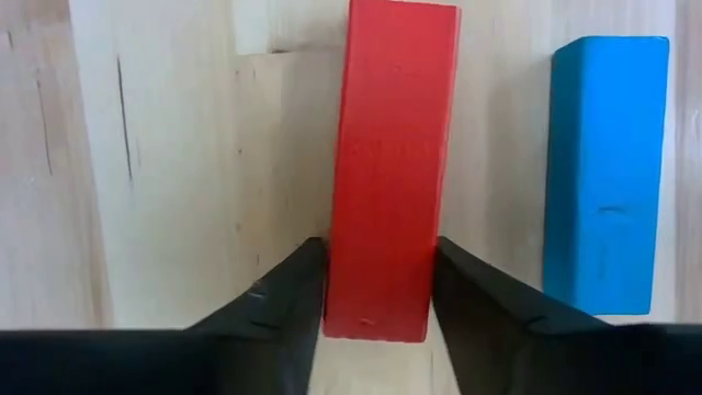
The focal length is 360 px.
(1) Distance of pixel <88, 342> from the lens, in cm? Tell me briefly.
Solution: Around 3.3 centimeters.
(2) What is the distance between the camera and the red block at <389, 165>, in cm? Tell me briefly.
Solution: Somewhere near 8.3 centimeters.
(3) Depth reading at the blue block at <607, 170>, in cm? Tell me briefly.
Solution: Depth: 8.2 centimeters.
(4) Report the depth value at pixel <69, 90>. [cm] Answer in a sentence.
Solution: It's roughly 8.9 centimeters from the lens.
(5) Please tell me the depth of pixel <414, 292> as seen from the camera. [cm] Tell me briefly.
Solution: Roughly 8.6 centimeters from the viewpoint.
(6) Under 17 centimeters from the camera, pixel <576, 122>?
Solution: Yes.
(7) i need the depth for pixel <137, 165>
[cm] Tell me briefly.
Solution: Looks like 9.2 centimeters.
